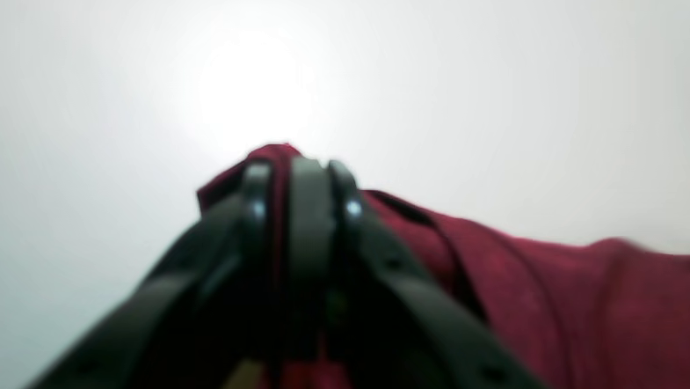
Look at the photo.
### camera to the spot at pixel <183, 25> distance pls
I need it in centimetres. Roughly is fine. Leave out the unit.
19

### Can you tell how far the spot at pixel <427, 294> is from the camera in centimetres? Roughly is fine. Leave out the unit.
8

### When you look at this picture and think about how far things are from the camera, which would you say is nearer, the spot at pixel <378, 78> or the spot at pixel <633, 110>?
spot at pixel <378, 78>

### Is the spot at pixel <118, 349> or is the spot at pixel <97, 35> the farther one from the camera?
spot at pixel <97, 35>

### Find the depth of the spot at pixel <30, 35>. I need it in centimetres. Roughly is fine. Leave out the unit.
17

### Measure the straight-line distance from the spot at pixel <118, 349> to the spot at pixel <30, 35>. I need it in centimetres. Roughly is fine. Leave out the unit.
16

